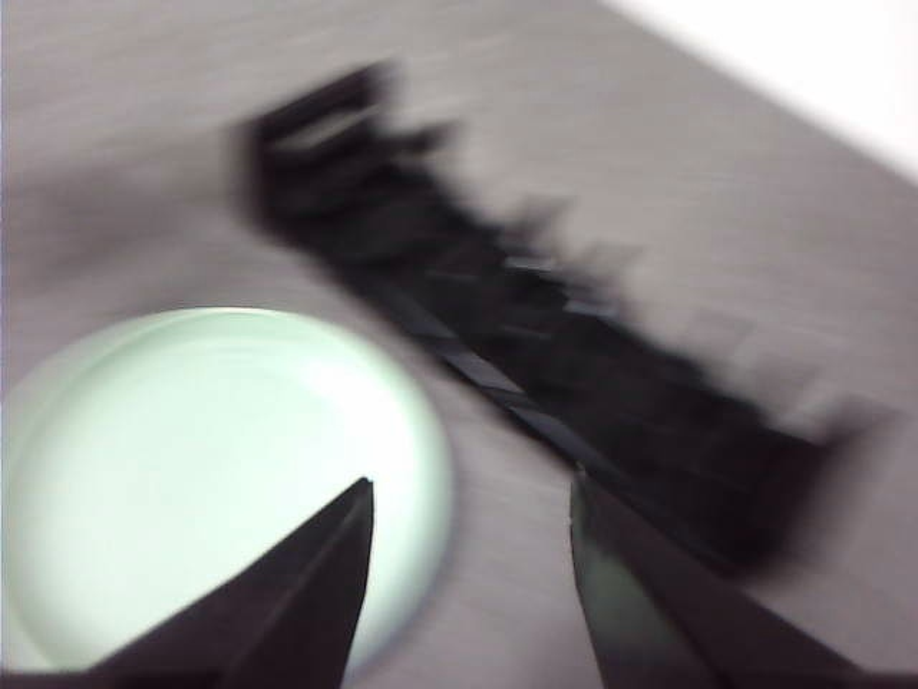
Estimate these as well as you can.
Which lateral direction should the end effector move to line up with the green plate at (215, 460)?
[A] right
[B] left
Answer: B
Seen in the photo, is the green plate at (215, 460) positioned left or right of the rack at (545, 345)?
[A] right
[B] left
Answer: B
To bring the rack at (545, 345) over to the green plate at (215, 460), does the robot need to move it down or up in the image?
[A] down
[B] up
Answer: A
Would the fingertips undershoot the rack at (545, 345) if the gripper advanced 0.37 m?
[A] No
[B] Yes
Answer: A
